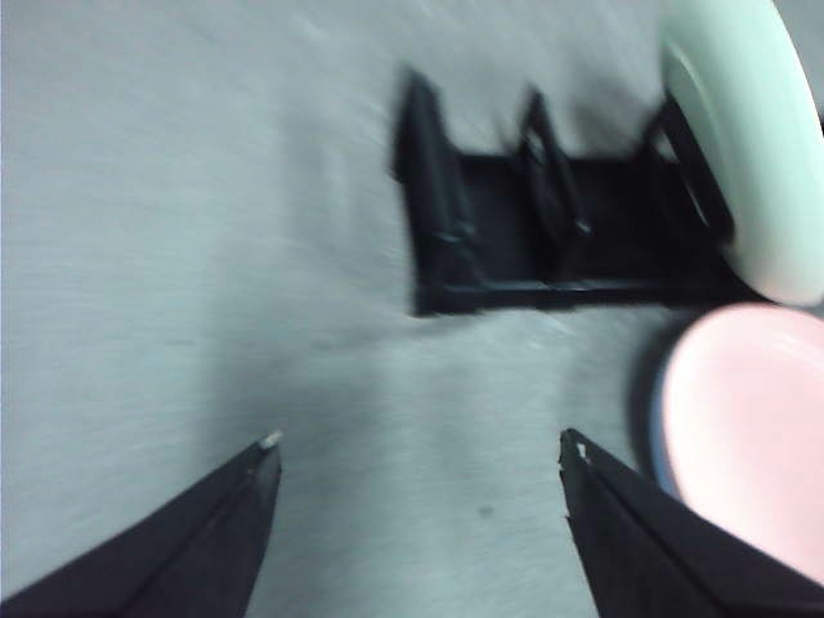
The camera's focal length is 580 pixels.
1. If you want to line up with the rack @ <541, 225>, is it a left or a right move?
right
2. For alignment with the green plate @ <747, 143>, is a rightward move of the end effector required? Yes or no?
yes
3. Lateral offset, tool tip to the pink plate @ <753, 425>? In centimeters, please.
right by 19.4 centimeters
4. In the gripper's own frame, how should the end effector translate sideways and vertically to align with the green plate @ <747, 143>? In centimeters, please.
right by 15.0 centimeters, then up by 4.8 centimeters
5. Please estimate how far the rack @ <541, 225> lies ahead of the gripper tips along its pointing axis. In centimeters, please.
roughly 26.2 centimeters
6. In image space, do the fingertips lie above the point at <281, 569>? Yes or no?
yes
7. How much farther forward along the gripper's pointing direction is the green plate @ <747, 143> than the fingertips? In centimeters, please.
roughly 17.9 centimeters
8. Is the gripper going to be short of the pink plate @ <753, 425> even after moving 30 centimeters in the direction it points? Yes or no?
no
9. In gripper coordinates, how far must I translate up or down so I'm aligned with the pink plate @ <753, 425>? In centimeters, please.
down by 11.4 centimeters
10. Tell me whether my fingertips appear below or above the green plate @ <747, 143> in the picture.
below
